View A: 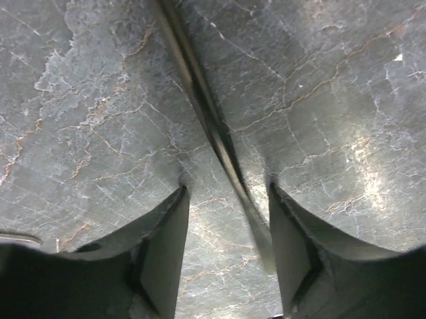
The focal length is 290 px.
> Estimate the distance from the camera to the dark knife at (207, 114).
The dark knife at (207, 114) sits about 12.1 centimetres away.
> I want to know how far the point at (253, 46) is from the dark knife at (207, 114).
That's roughly 3.3 centimetres.
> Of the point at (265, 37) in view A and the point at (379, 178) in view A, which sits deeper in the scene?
The farther one is the point at (379, 178) in view A.
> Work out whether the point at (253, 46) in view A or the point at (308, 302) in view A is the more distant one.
Probably the point at (253, 46) in view A.
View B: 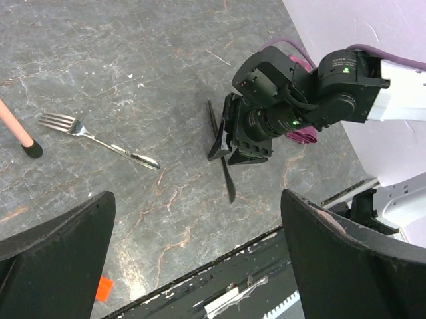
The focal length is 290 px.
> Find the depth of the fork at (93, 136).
43.2 centimetres or so.
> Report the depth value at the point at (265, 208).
Looks like 57.7 centimetres.
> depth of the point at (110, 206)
14.0 centimetres from the camera.
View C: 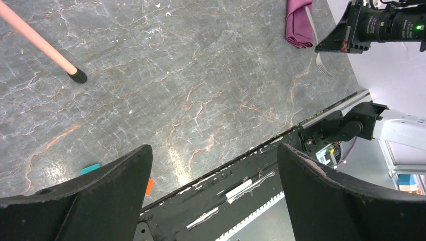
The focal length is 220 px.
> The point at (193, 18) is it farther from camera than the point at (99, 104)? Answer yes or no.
Yes
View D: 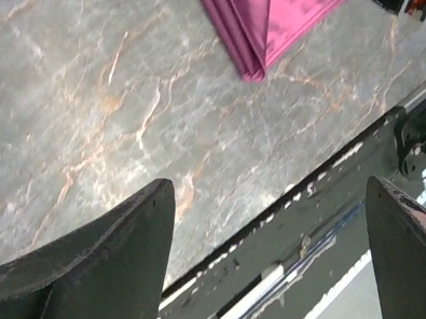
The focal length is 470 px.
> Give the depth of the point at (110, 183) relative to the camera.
The depth is 30.0 centimetres.
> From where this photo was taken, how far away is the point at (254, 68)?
33.9 centimetres.
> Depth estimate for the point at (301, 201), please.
40.5 centimetres.
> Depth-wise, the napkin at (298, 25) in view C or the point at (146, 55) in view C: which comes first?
The nearer one is the point at (146, 55) in view C.
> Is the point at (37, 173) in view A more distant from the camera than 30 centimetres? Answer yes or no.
No
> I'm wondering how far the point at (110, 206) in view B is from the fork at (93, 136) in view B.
Straight line: 32.6 centimetres.
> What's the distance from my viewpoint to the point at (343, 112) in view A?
Around 11.8 centimetres.
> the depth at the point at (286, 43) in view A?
That's 10.1 centimetres.
